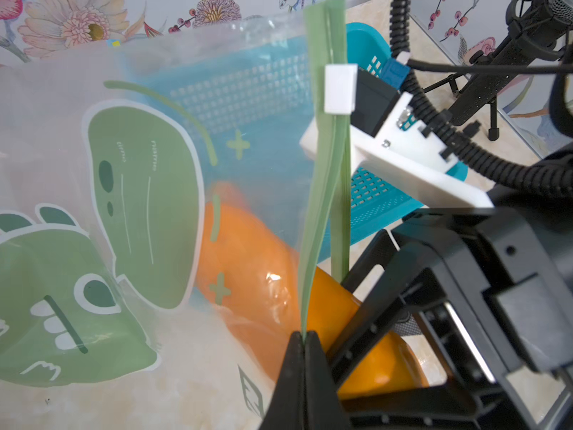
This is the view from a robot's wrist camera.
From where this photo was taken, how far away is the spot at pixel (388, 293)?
approx. 8.9 centimetres
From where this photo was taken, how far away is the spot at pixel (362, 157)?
approx. 11.2 centimetres
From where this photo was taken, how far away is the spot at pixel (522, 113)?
approx. 47.5 centimetres
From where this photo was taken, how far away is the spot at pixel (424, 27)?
approx. 56.8 centimetres
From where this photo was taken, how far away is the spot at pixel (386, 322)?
approx. 8.9 centimetres
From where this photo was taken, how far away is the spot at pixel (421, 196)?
approx. 11.6 centimetres
